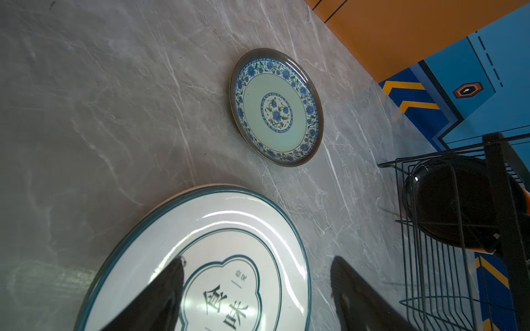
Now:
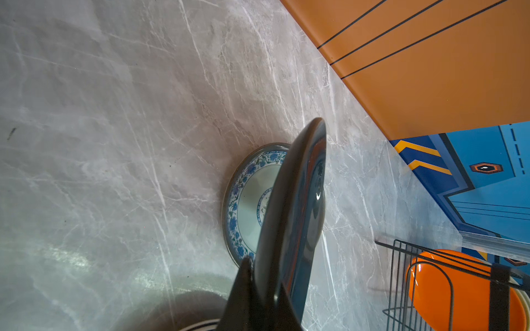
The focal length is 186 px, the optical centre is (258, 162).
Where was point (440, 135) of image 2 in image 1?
[419, 64]
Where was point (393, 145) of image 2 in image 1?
[381, 87]
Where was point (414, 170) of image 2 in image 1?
[406, 113]
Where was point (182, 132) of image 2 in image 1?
[188, 33]
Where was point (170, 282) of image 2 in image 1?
[190, 154]
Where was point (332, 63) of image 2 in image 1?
[313, 8]
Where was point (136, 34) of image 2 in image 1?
out of view
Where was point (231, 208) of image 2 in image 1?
[237, 99]
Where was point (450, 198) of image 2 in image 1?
[444, 139]
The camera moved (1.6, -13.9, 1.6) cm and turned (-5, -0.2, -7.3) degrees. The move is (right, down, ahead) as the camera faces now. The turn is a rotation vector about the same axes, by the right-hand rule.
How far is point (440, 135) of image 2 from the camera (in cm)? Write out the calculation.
Same point in image 1: (419, 64)
Lens distortion: small, but non-square pixels can throw off triangulation
Estimated depth ~ 37.0 cm
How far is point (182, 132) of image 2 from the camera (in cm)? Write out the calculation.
Same point in image 1: (188, 33)
Lens distortion: small, but non-square pixels can throw off triangulation
Estimated depth ~ 18.5 cm
